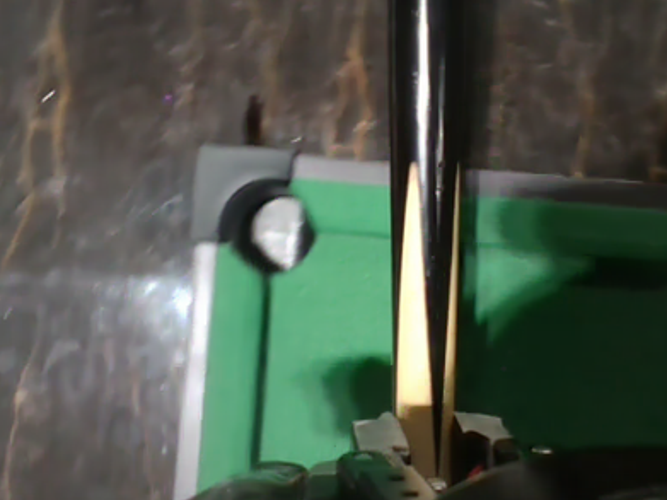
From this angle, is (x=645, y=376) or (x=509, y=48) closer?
(x=645, y=376)

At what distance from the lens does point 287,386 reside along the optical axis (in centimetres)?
30.7

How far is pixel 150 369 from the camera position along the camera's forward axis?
1.202ft

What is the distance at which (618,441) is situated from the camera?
30.5 centimetres

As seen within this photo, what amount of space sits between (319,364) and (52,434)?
0.493 feet

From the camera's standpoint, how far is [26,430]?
0.367 m

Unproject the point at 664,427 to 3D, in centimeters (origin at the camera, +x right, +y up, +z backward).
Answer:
(12.7, -6.8, -30.4)

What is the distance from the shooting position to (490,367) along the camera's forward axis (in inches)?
12.08

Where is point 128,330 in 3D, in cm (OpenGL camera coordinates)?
(-9.9, -3.9, -36.7)

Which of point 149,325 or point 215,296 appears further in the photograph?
point 149,325

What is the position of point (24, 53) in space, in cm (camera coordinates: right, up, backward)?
(-15.1, 9.6, -37.5)

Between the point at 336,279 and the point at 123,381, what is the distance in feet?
0.422

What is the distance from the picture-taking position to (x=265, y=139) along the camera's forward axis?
0.369 m

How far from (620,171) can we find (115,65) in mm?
243

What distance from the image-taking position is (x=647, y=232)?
29.1cm

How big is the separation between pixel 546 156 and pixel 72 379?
24.8 centimetres

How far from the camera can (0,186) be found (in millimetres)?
372

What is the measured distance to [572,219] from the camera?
11.47 inches

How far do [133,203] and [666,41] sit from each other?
0.258 metres

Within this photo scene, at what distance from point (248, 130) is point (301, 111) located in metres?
0.027

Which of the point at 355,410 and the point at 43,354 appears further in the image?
the point at 43,354
